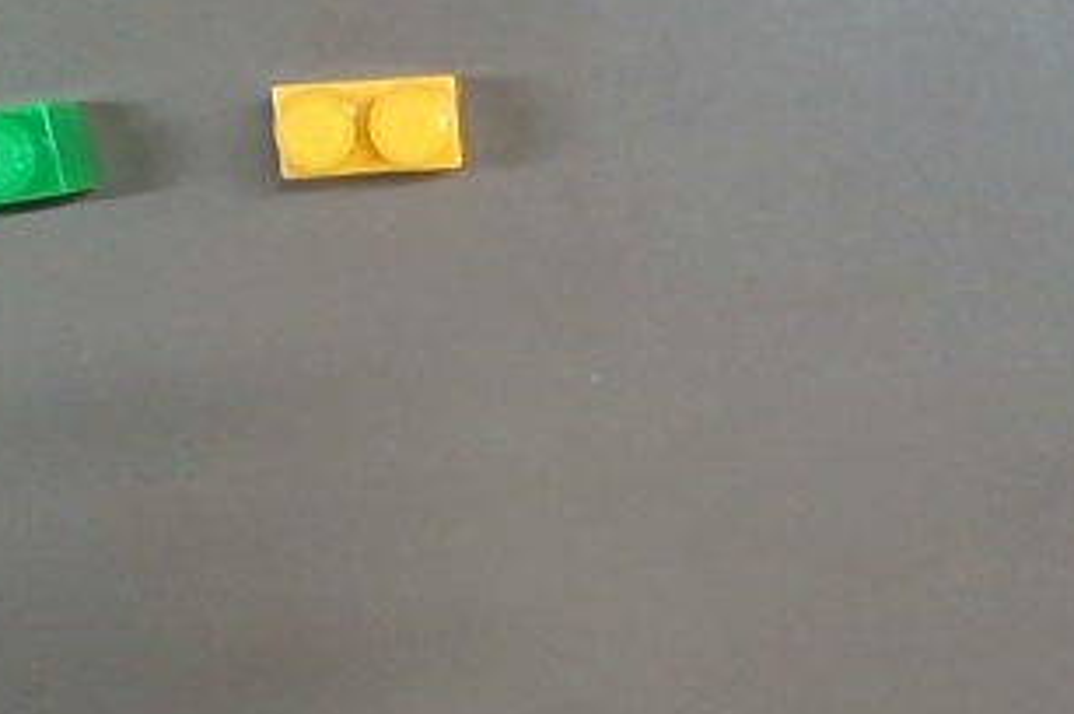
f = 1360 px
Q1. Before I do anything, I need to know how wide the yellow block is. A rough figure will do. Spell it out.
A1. Thirty-one millimetres.

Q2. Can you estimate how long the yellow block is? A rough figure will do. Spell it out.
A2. Sixty millimetres.

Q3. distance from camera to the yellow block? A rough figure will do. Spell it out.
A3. Four hundred fifty-one millimetres.

